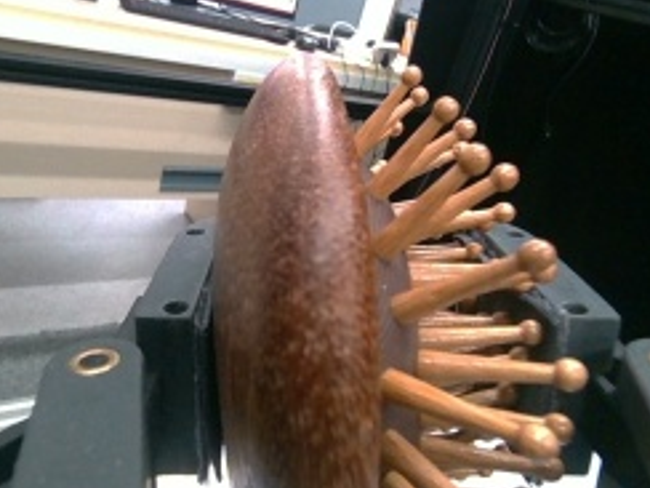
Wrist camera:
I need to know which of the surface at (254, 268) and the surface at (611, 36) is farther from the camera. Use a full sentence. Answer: Looking at the surface at (254, 268) and the surface at (611, 36), the one further back is the surface at (611, 36).
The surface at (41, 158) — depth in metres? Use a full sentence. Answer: The estimated depth of the surface at (41, 158) from the camera is 1.24 m.
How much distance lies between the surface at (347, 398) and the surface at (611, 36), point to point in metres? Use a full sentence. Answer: The distance of the surface at (347, 398) from the surface at (611, 36) is about 1.41 m.
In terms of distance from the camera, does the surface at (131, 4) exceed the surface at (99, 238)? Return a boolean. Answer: false
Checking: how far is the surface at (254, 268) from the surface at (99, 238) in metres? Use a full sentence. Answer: The surface at (254, 268) and the surface at (99, 238) are 1.87 m apart.
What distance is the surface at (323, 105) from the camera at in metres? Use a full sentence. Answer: Seen from the camera, the surface at (323, 105) lies at a depth of 0.08 m.
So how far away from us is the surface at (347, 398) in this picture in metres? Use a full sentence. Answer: From where the picture was taken, the surface at (347, 398) is about 0.06 m away.
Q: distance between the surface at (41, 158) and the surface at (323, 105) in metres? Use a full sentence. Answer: Measured in 3D, the distance from the surface at (41, 158) to the surface at (323, 105) is 1.32 m.
